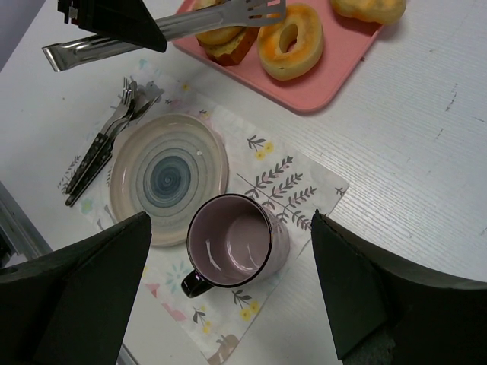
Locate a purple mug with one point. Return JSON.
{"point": [236, 240]}
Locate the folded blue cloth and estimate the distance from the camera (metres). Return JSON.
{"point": null, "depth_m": null}
